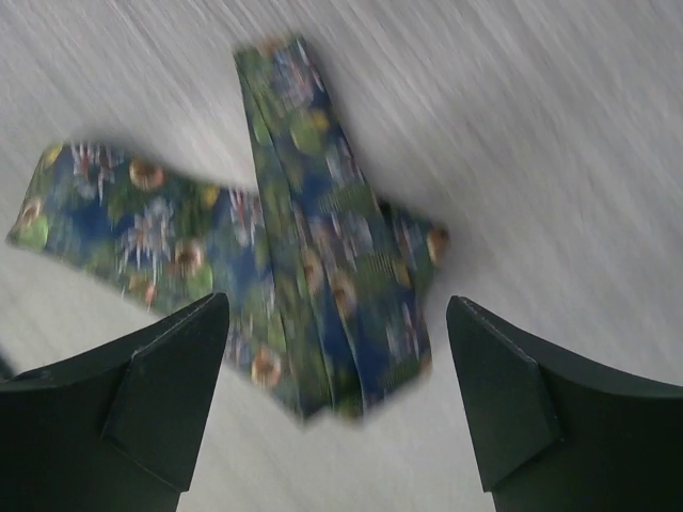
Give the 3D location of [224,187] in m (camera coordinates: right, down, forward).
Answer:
(-0.069, -0.040, 0.245)

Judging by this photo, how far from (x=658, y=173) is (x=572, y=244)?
0.167 feet

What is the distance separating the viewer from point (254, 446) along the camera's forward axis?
0.269m

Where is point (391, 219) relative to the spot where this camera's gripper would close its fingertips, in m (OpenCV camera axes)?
(0.027, -0.036, 0.062)

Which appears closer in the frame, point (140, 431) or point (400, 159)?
point (140, 431)

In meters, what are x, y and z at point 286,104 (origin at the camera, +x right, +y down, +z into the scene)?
(-0.028, -0.076, 0.208)

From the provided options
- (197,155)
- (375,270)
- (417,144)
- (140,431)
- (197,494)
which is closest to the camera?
(140,431)

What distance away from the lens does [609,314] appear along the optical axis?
0.706 ft

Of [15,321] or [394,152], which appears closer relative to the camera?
[394,152]

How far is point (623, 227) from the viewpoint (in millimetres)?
208

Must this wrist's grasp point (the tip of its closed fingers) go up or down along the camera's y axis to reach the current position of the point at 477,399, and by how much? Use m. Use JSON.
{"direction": "down", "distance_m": 0.022}

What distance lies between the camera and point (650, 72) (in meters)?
0.195

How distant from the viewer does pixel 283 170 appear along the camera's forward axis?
0.210m

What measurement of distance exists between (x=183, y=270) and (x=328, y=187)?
0.098 metres

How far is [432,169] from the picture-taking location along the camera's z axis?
22.1cm

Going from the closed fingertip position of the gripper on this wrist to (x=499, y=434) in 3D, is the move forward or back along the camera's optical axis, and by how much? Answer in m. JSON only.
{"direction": "back", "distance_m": 0.049}

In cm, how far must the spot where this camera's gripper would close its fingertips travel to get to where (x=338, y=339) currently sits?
5.4

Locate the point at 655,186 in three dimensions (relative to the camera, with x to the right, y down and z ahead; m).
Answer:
(0.153, -0.034, 0.202)

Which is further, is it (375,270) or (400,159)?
(400,159)

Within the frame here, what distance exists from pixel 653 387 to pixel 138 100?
27.4 cm

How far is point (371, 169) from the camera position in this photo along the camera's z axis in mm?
228

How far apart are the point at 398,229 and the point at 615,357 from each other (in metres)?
0.134

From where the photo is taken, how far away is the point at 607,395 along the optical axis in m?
0.062

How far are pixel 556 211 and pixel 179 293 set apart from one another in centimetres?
20.9

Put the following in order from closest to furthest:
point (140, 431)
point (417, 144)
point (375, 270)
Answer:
point (140, 431)
point (375, 270)
point (417, 144)

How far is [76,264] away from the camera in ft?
0.730

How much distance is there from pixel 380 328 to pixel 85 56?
0.238 metres
